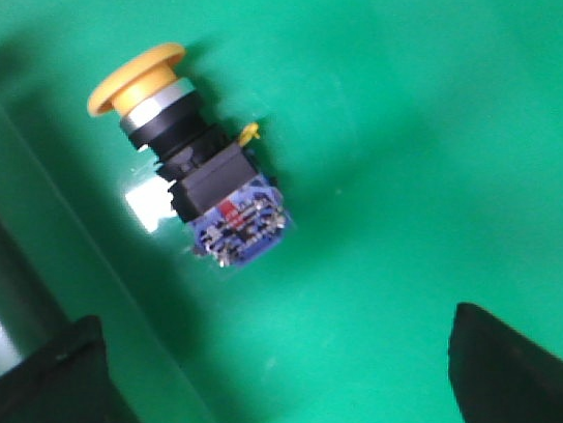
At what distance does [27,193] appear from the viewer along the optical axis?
0.172 metres

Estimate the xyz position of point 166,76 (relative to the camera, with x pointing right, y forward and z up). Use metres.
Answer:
(-0.038, 0.168, 0.045)

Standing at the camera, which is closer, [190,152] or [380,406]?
[190,152]

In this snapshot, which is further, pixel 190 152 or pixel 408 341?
pixel 408 341

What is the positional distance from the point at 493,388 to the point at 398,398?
12.7cm

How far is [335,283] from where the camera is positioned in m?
0.208

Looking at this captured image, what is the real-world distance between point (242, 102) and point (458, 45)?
0.086 metres

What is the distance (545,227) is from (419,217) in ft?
0.169

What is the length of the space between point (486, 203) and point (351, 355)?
8.2 cm

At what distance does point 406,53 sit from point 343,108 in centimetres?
3.2

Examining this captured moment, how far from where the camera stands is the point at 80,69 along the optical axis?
0.634 ft

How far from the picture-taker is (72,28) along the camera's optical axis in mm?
192

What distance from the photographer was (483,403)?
0.101 meters

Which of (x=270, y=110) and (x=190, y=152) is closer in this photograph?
(x=190, y=152)

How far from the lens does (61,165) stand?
19.5cm

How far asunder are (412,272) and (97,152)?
133 millimetres

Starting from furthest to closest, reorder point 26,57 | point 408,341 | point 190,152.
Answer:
point 408,341 → point 26,57 → point 190,152

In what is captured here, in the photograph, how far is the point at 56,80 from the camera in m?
0.193

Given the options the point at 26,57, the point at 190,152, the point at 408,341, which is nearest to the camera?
the point at 190,152

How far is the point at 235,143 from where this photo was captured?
0.173 meters

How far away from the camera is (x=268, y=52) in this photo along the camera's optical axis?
7.69 inches

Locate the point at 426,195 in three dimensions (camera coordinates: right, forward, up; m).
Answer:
(0.058, 0.204, 0.006)

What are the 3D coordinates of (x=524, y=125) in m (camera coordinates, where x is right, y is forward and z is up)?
(0.095, 0.203, 0.034)
